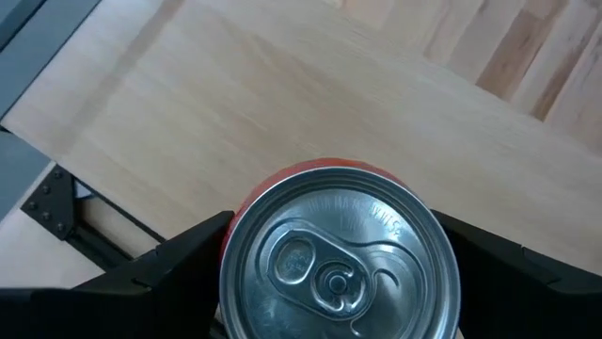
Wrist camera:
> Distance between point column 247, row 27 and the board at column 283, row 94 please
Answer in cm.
About 5.8 cm apart.
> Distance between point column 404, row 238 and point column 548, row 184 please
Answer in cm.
About 17.5 cm apart.
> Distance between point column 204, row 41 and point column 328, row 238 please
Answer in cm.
About 19.1 cm apart.
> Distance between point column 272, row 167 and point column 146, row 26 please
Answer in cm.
About 14.0 cm apart.
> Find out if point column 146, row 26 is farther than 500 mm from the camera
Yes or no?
No
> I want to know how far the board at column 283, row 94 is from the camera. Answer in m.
That's 0.208 m.
